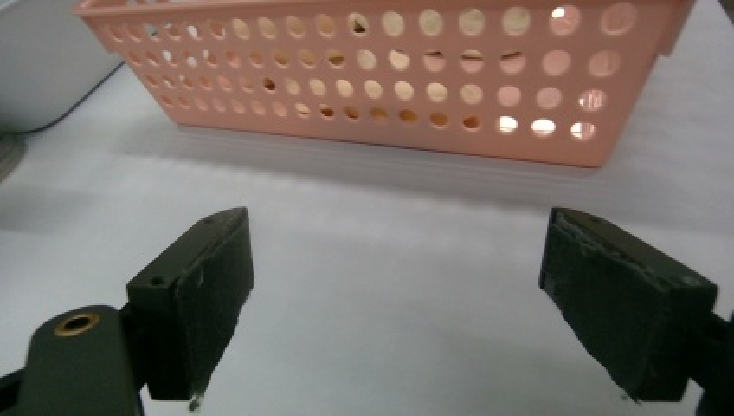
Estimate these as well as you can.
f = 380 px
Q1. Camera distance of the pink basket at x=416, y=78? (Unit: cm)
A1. Close to 16.2 centimeters.

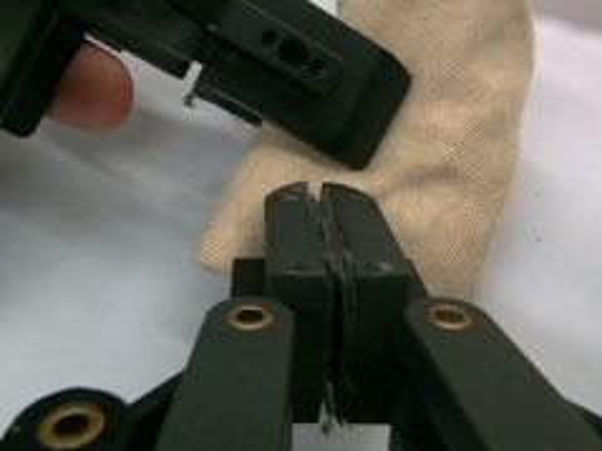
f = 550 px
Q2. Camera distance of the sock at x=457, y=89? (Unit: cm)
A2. Close to 11.3 centimeters.

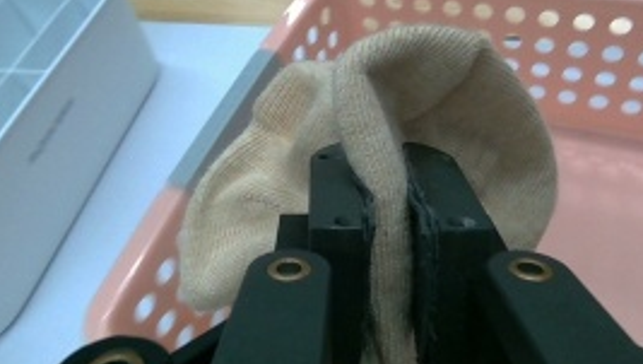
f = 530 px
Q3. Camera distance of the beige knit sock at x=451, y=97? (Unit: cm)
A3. Close to 10.8 centimeters.

